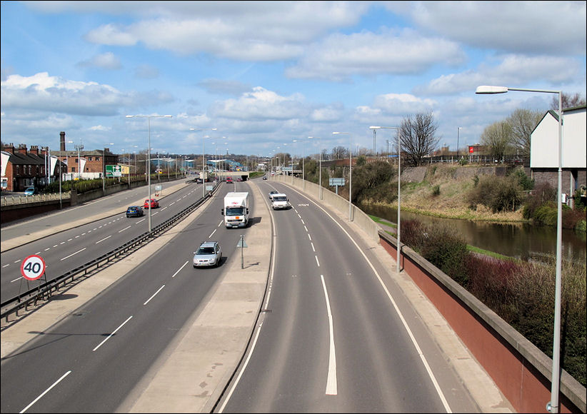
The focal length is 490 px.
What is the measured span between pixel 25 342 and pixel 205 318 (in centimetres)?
660

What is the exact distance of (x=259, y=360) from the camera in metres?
16.1

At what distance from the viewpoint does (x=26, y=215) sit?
51344mm

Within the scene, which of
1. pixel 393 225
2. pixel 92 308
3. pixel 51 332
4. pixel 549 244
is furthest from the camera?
pixel 393 225

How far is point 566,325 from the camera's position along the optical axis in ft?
61.3

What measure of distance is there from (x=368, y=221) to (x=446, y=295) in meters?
22.3

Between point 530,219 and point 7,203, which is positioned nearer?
point 7,203

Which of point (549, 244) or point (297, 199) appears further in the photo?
point (297, 199)

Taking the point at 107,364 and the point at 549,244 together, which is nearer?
the point at 107,364

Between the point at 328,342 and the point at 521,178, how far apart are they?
4954cm

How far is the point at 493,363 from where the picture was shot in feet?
47.4

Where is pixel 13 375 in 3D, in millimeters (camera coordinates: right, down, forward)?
(-8053, 4852, 14055)

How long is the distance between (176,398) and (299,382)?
3.44 meters

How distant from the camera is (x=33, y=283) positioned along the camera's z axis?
2427 centimetres

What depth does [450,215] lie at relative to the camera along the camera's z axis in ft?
231

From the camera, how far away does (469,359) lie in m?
16.2

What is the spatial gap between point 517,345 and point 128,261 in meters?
25.4

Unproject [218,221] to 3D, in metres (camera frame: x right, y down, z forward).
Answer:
(-7.79, 1.51, 50.56)

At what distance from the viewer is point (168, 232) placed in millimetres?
43625

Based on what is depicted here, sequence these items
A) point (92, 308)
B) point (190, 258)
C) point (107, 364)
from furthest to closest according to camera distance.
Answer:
point (190, 258), point (92, 308), point (107, 364)

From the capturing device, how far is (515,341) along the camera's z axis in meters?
12.5

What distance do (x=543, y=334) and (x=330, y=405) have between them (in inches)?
448

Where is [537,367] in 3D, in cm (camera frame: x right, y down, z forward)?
(562, 371, 1127)
